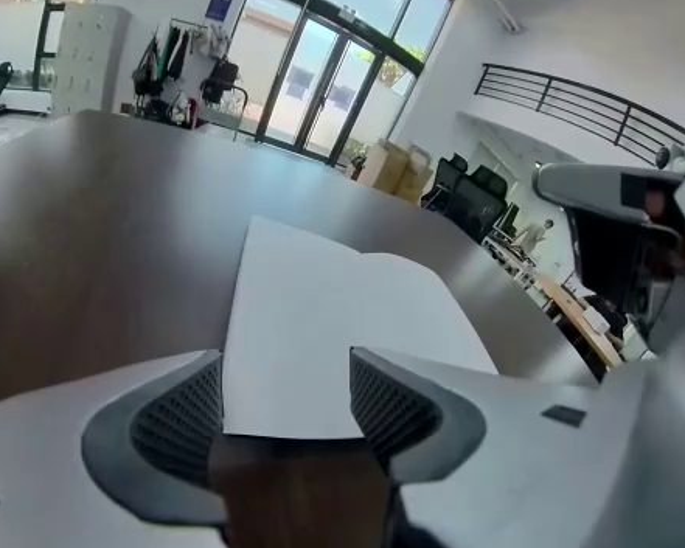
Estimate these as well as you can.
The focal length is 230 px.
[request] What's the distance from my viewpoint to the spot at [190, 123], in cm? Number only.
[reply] 254.7
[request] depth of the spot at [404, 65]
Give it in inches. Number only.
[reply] 144.6
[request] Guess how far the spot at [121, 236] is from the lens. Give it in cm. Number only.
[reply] 15.1
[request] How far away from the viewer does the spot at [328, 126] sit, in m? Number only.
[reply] 4.104
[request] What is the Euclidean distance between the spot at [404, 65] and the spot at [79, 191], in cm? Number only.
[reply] 560.6
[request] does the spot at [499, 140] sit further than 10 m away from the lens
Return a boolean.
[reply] false
